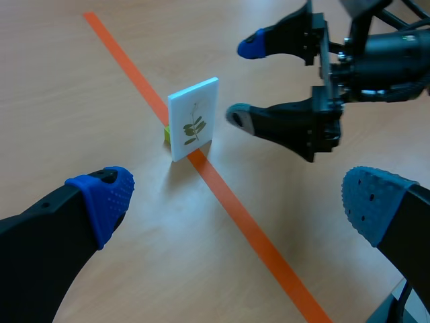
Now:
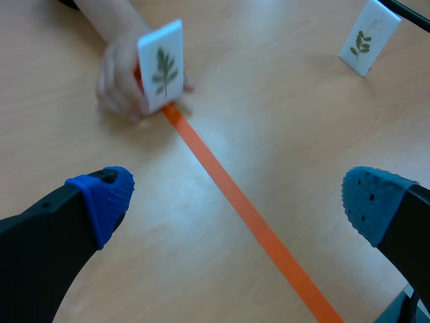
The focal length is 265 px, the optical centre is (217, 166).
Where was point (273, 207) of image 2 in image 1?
[265, 210]
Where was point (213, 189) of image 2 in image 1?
[206, 192]
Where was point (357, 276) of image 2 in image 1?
[347, 278]
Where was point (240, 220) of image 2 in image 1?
[233, 223]
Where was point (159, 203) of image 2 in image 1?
[152, 206]
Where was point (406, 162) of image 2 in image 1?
[395, 167]
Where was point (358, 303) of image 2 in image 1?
[348, 305]
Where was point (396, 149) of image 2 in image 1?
[386, 153]
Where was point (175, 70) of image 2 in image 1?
moved
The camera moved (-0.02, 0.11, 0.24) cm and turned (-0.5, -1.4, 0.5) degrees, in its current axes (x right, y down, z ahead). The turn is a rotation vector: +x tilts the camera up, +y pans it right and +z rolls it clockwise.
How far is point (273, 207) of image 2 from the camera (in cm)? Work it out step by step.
Match in image 1: (265, 210)
Lens distortion: small
With the camera's turn undone = (265, 210) rotated by (0.5, 1.4, -0.5) degrees = (272, 207)
Disparity in x = 272 − 273 = -1 px, too small to triangulate
Depth by eye ≈ 28.5 cm
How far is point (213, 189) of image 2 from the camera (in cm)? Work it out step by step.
Match in image 1: (206, 192)
Lens distortion: small
With the camera's turn undone = (206, 192) rotated by (0.5, 1.4, -0.5) degrees = (213, 190)
Disparity in y = 190 − 189 = 1 px, too small to triangulate
Depth by eye ≈ 28.8 cm
